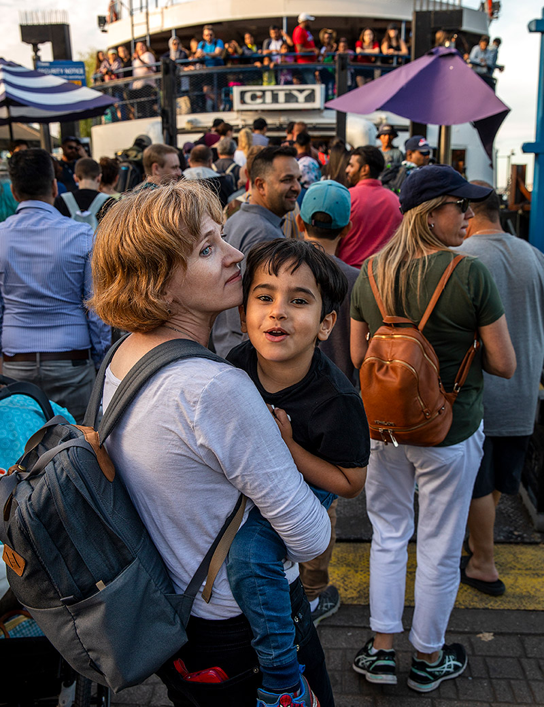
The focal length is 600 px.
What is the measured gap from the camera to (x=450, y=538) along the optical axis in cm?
259

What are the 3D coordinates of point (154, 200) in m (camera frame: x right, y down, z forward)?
(-0.28, -0.36, 1.41)

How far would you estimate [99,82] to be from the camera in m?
23.9

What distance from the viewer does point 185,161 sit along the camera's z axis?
914cm

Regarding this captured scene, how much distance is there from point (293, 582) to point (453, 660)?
1530mm

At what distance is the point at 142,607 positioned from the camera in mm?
1371

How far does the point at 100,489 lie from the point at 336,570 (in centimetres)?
260

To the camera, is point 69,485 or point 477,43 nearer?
point 69,485

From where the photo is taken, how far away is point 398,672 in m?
2.76

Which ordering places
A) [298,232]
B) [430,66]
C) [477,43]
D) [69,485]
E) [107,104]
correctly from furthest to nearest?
1. [477,43]
2. [107,104]
3. [430,66]
4. [298,232]
5. [69,485]

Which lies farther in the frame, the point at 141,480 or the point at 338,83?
the point at 338,83

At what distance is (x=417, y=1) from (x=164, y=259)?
2712 cm

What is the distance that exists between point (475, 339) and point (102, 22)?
34522 mm

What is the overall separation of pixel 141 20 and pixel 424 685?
29.8 meters

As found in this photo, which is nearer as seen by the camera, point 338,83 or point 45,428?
point 45,428

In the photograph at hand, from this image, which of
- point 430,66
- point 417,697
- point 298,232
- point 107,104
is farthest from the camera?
point 107,104

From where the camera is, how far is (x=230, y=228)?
3742 mm

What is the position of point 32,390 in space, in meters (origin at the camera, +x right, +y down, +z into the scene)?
(-0.90, 0.14, 2.23)

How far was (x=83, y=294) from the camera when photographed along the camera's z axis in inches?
144

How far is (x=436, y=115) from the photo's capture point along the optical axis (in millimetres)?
5449

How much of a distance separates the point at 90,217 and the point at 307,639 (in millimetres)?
4403

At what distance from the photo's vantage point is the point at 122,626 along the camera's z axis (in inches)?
52.0

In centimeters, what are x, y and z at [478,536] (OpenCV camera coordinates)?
(113, 101, 328)
